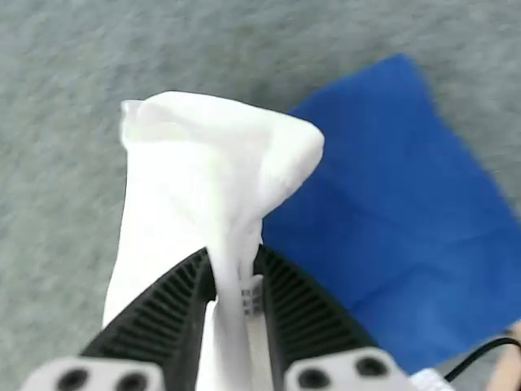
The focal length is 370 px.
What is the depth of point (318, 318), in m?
0.09
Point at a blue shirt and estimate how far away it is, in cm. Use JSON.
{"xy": [391, 196], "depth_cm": 20.9}
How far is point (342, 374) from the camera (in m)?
0.07
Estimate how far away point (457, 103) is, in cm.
22.2
